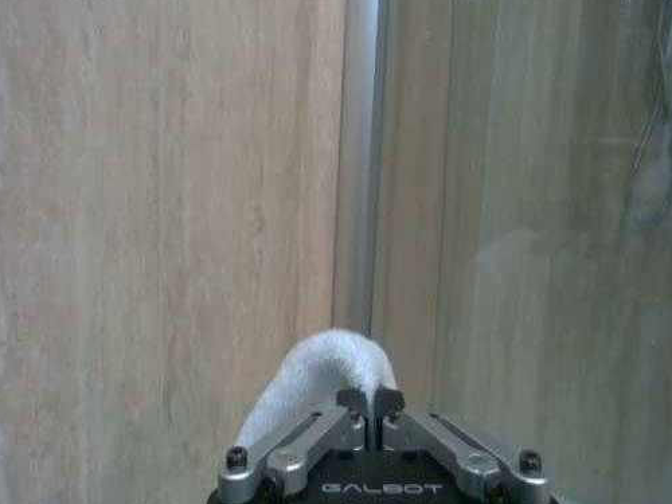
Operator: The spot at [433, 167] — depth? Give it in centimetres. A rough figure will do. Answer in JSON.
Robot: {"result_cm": 50}
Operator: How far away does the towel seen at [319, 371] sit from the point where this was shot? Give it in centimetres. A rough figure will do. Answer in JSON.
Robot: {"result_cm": 20}
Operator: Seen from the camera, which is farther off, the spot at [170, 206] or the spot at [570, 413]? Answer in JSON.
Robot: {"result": "spot at [570, 413]"}
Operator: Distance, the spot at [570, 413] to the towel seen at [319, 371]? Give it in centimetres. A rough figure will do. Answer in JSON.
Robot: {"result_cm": 36}
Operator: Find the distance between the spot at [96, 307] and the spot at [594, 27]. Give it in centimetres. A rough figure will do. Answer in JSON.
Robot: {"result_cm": 47}
